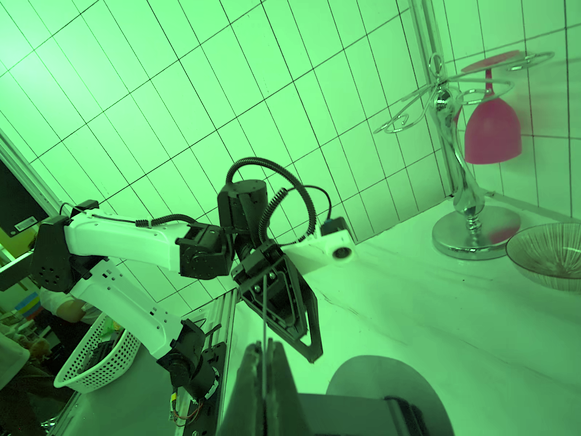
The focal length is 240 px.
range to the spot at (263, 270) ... 10.9 inches.
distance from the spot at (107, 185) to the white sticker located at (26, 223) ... 10.6 inches.
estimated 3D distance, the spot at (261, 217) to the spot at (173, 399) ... 16.9 inches.
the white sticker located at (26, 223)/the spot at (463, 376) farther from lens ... The white sticker located at (26, 223).
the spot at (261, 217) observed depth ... 13.1 inches.
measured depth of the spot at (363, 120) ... 26.3 inches.
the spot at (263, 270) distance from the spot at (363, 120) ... 21.1 inches.
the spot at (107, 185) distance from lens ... 23.6 inches.
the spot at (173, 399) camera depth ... 18.9 inches.
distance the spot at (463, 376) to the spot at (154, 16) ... 32.8 inches.
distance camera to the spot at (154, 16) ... 20.0 inches.
